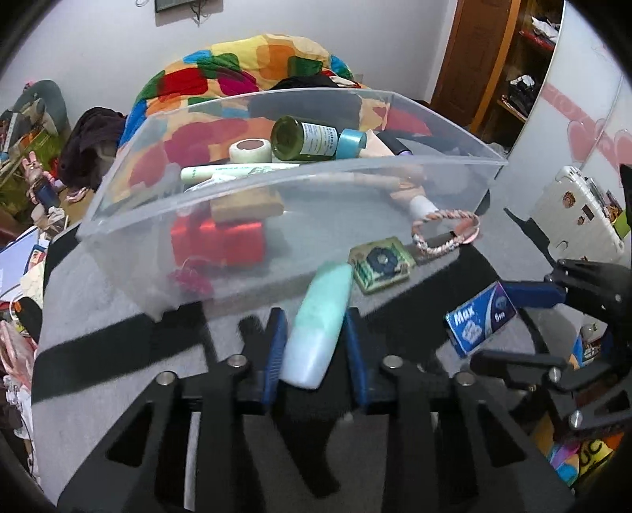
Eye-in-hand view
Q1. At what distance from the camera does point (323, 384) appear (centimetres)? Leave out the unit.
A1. 10.5

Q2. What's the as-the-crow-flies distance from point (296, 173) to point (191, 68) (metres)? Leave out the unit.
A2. 0.777

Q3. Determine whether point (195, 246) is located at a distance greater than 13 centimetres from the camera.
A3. no

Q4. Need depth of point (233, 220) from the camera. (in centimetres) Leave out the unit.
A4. 9.3

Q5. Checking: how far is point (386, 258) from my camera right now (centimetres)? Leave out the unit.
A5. 14.1

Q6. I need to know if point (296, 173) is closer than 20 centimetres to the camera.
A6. yes

